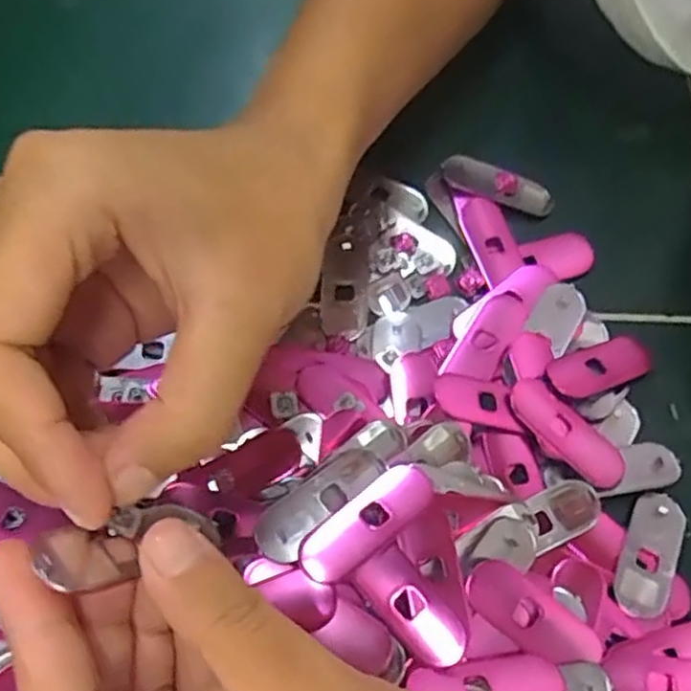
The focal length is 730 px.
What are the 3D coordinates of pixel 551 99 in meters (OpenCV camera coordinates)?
(0.098, -0.114, 0.379)

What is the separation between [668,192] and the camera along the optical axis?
35.8 cm

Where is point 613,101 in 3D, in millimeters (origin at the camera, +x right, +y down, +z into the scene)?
(127, -111, 375)

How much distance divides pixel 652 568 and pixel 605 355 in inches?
3.36

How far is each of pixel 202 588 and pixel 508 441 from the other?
15.2 cm

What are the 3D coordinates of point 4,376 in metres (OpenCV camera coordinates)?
(-0.068, 0.007, 0.142)

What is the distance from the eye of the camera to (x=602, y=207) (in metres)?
0.36

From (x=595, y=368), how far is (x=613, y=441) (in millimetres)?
29

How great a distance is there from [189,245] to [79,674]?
9.4cm

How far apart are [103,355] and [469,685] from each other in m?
0.14

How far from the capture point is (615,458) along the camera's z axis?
0.877ft

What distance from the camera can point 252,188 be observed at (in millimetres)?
179

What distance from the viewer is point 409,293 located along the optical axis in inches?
11.87

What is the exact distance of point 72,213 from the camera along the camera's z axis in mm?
150

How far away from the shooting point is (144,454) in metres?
0.16

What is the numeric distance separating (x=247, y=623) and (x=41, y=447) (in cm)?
5.6

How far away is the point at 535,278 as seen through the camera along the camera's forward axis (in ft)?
1.00

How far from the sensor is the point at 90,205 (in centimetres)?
15.2
